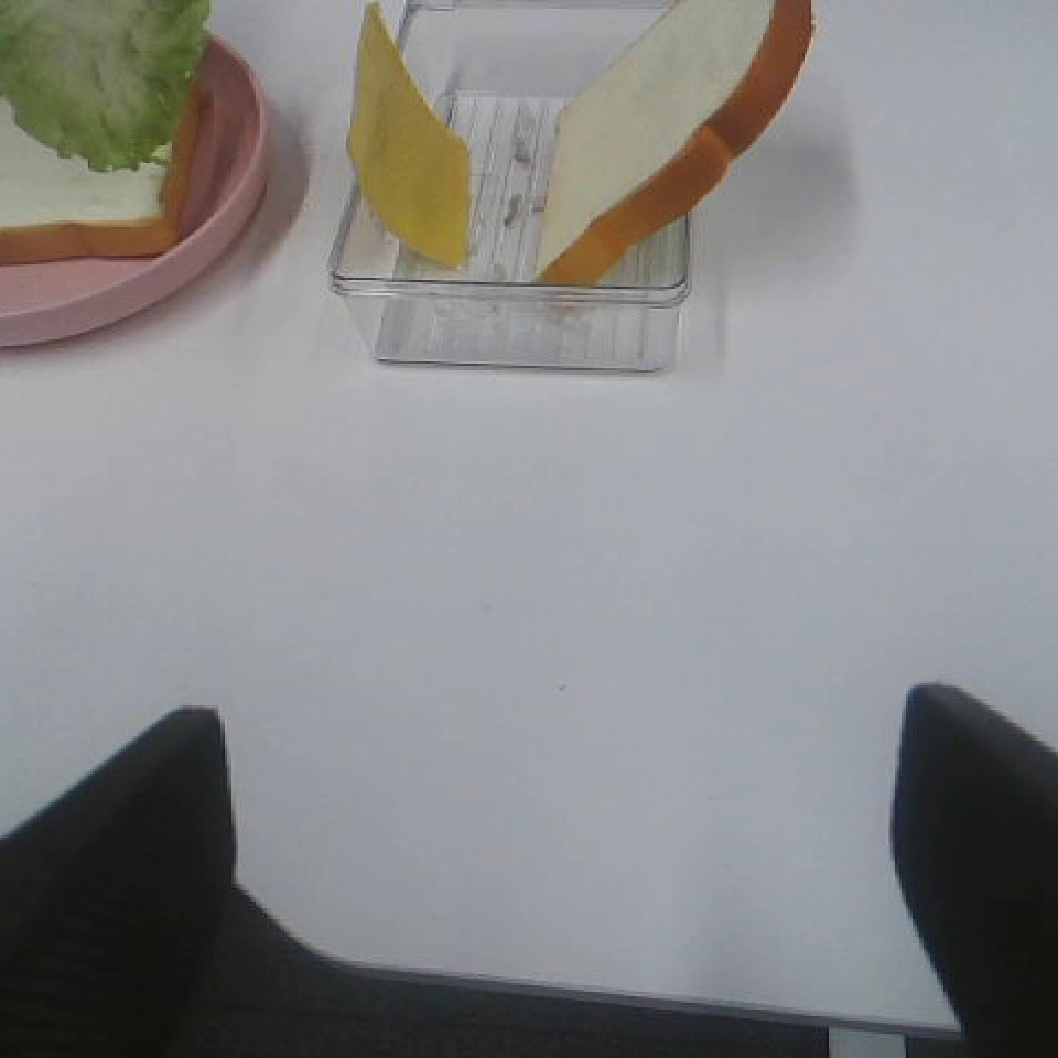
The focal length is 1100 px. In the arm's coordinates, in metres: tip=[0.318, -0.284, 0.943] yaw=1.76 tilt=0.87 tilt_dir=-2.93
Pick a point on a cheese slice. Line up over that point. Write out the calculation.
Cheese slice: at (408, 159)
Where the gripper would land: (545, 976)
Error right in the image: about -0.057 m
Error up in the image: about 0.310 m
Image right, in the arm's axes = (cos(yaw), sin(yaw)) = (cos(1.76), sin(1.76)) = (-0.188, 0.982)
Image up, in the arm's axes = (-sin(yaw), cos(yaw)) = (-0.982, -0.188)
Move = error right * image right + error up * image up = -0.057 * (-0.188, 0.982) + 0.310 * (-0.982, -0.188) = (-0.294, -0.114) m
Goal = tip + move = (0.318, -0.284) + (-0.294, -0.114) = (0.024, -0.398) m
Distance to move = sqrt((-0.294)^2 + (-0.114)^2) = 0.315 m
Lined up to begin with (within 0.02 m)? 0.315 >= 0.02, so no
